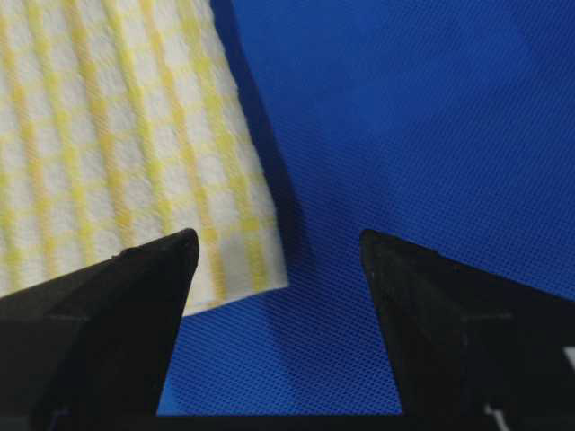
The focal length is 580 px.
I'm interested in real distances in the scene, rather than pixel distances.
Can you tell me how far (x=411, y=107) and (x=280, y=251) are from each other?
0.209 ft

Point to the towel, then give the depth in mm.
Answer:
[109,135], 194 mm

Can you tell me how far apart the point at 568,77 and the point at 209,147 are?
11.7 cm

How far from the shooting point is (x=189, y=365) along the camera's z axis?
189 millimetres

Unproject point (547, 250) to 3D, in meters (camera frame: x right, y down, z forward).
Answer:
(0.081, 0.008, 0.180)

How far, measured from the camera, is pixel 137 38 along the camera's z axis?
19.8 cm

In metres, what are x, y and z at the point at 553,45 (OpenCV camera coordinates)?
(0.087, -0.058, 0.188)

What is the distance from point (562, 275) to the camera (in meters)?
0.179

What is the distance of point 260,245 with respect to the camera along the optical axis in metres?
0.184

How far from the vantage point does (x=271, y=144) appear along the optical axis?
0.195 metres

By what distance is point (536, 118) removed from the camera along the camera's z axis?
186 mm

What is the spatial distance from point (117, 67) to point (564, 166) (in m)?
0.150

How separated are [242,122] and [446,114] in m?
0.066

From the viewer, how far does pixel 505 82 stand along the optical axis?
18.8cm

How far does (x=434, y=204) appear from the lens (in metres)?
0.186
